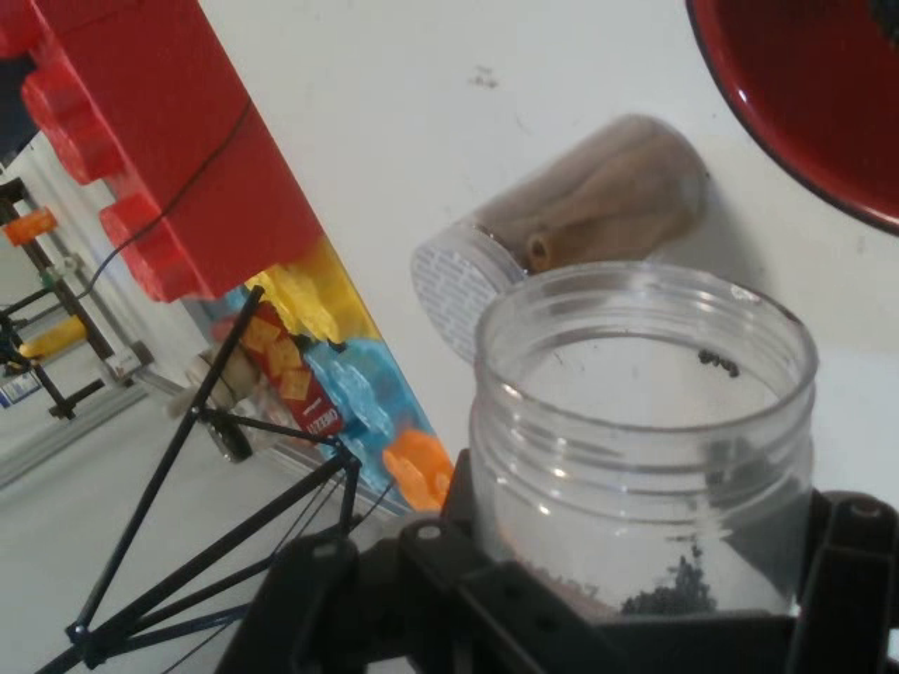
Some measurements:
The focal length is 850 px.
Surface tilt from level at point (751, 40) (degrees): 80
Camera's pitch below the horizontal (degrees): 24
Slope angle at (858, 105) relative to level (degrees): 72
